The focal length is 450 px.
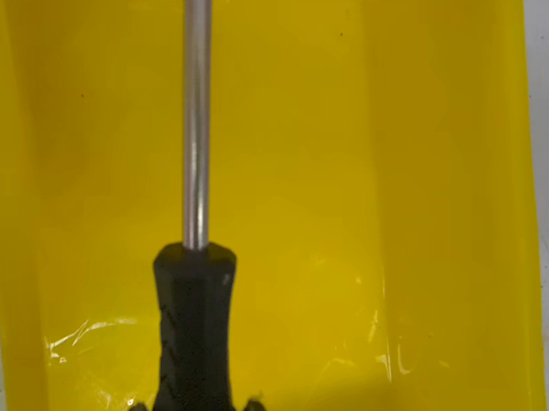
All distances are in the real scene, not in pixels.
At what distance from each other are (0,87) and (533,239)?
0.190 metres

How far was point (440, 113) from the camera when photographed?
0.205 metres

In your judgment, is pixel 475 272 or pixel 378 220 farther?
pixel 378 220

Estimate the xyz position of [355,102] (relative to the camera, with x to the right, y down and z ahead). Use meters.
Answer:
(0.039, -0.050, 0.238)

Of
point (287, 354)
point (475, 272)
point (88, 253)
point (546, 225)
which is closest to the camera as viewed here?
point (88, 253)

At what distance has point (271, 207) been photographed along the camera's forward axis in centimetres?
22.0

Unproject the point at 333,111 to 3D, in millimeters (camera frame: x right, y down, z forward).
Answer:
(28, -45, 233)

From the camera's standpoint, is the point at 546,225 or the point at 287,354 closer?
the point at 287,354

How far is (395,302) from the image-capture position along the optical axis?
0.244 m

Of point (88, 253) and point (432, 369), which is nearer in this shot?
point (88, 253)

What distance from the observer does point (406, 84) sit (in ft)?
0.716

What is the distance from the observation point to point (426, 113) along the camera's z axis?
0.211 m

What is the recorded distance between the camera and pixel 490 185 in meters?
0.191

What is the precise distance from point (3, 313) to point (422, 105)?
0.596 feet

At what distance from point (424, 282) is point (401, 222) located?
0.091ft

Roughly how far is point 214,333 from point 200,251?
0.016m

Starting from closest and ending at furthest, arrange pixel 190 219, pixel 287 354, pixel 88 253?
pixel 190 219, pixel 88 253, pixel 287 354

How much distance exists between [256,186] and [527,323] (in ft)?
0.382

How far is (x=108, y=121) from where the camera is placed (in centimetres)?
18.3

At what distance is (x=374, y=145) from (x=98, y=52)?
0.463 ft

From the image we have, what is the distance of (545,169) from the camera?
0.312 m

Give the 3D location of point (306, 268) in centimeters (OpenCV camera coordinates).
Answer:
(1.4, 2.8, 23.0)

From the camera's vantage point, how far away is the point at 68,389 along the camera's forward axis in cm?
18.0
